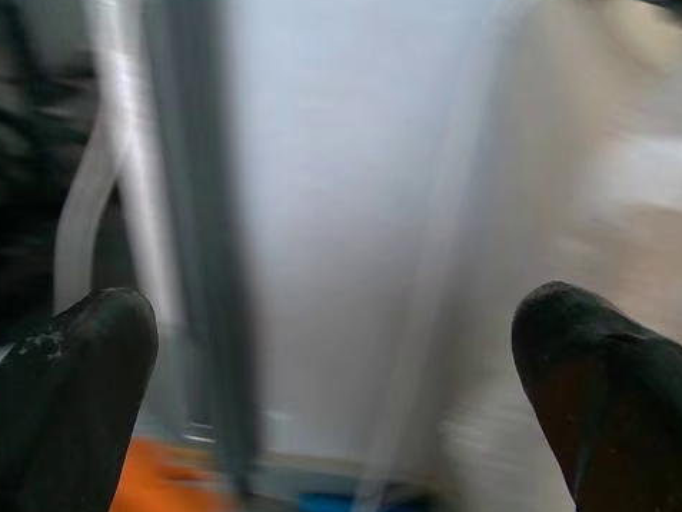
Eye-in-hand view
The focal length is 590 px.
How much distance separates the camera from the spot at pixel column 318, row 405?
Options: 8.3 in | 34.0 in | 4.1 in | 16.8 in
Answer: 34.0 in
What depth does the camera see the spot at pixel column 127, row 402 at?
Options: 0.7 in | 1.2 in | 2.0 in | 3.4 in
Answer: 3.4 in
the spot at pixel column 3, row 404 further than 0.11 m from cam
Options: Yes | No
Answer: No
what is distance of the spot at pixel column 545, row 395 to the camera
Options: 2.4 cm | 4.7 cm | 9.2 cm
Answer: 9.2 cm
